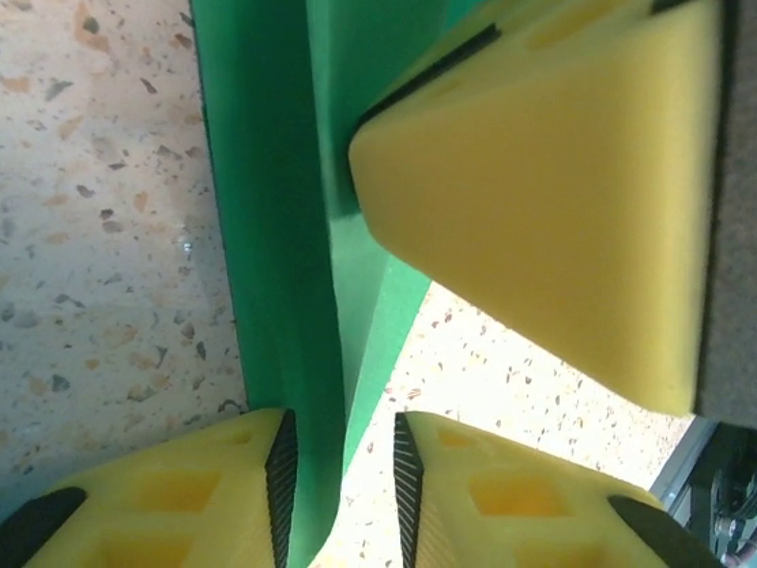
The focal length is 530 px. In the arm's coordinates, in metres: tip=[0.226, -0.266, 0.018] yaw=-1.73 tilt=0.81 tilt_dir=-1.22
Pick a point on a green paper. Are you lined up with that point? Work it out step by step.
Green paper: pixel (315, 6)
Where the gripper would land if lowered vertically: (334, 429)
Gap right in the picture ≈ -0.007 m
Gap up in the picture ≈ 0.071 m
Picture right, in the arm's axes = (cos(yaw), sin(yaw)) = (cos(-1.73), sin(-1.73)) = (-0.159, -0.987)
Picture up, in the arm's axes = (-sin(yaw), cos(yaw)) = (0.987, -0.159)
Move = gap right * picture right + gap up * picture up = -0.007 * (-0.159, -0.987) + 0.071 * (0.987, -0.159) = (0.071, -0.004) m
Goal = tip + move = (0.226, -0.266) + (0.071, -0.004) = (0.297, -0.270) m
Distance to move = sqrt(0.071^2 + (-0.004)^2) = 0.071 m
Lined up (within 0.02 m)? 0.071 >= 0.02, so no
